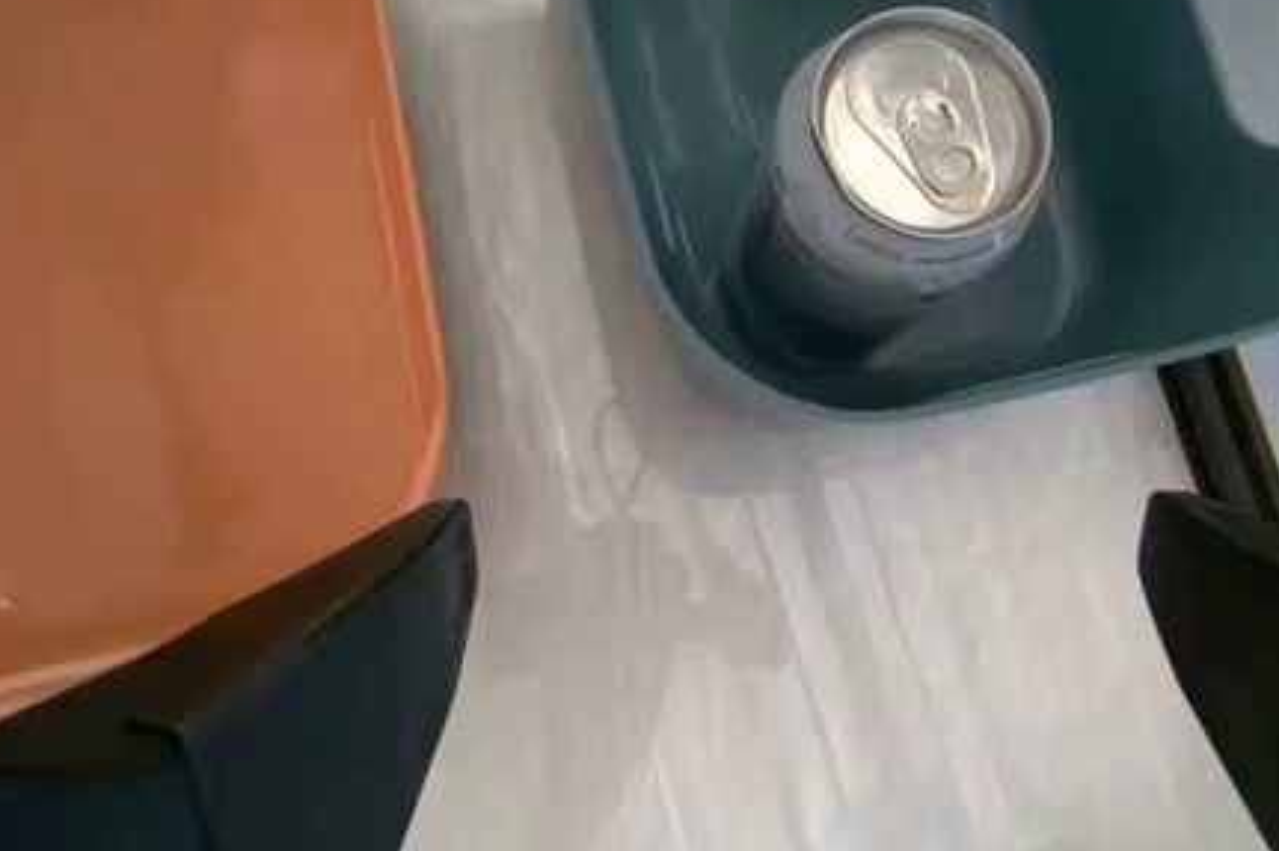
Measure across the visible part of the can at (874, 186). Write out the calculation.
Real size ≈ 5.9 cm
Opposite edges: (772, 152), (1023, 236)
Size in the image = √((1023 - 772)² + (236 - 152)²) = 265 px
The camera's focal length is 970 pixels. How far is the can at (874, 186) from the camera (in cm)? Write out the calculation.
Depth = focal length · real size / size in the image = 970 · 5.9 / 265 = 21.6 cm
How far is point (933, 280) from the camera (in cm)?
21.8
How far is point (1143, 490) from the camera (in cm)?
33.0
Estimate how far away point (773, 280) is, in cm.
26.4
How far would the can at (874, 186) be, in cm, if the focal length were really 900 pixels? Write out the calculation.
Depth = focal length · real size / size in the image = 900 · 5.9 / 265 = 20.0 cm
